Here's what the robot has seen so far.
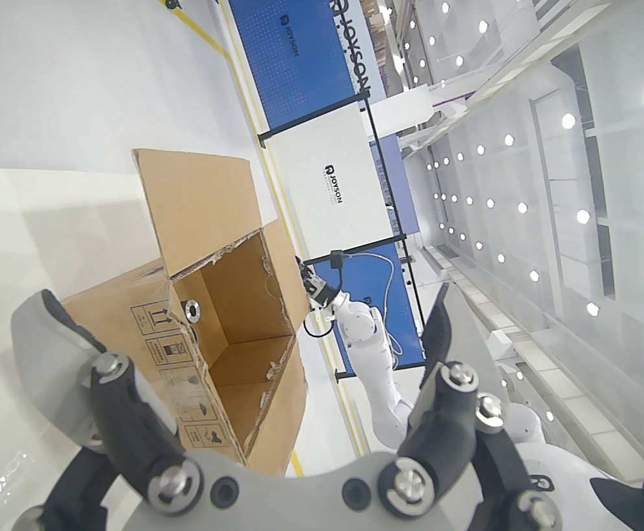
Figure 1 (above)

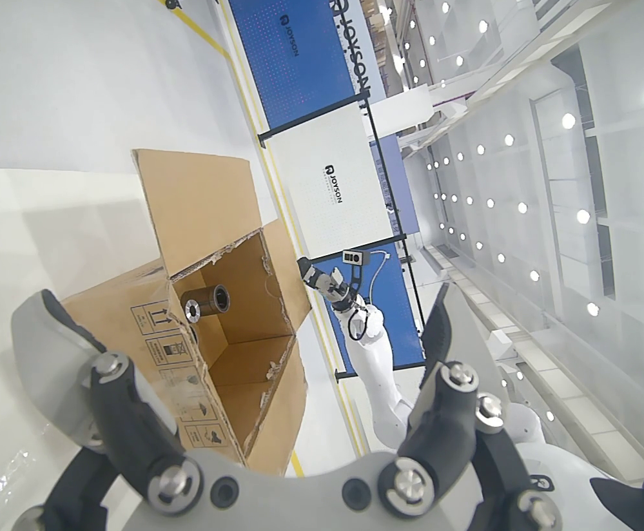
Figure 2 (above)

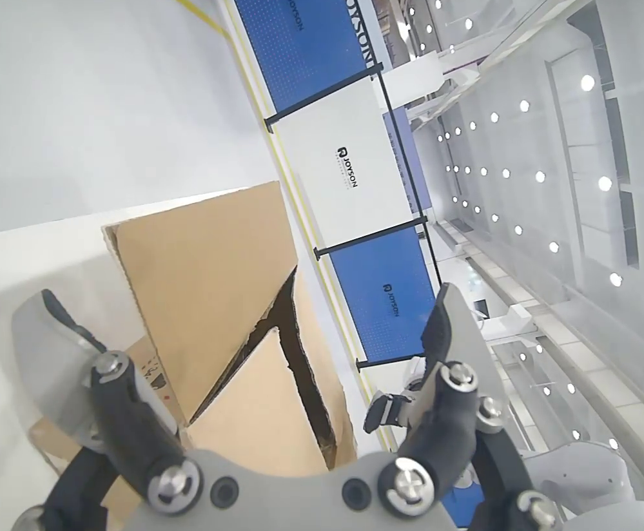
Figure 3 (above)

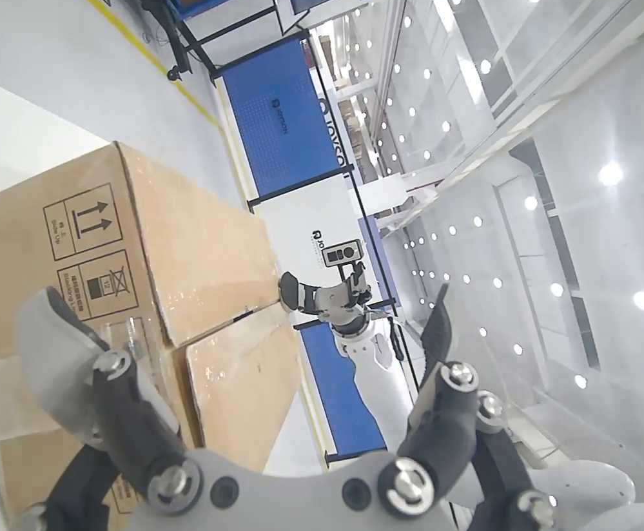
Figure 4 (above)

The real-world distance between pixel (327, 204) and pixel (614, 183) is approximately 3.40 m.
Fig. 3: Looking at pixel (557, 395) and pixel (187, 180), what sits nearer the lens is pixel (187, 180).
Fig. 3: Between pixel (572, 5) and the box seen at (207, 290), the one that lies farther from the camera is pixel (572, 5).
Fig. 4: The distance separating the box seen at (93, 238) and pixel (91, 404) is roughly 0.12 m.
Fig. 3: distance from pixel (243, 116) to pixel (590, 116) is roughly 4.72 m
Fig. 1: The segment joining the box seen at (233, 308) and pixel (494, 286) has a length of 7.33 m.
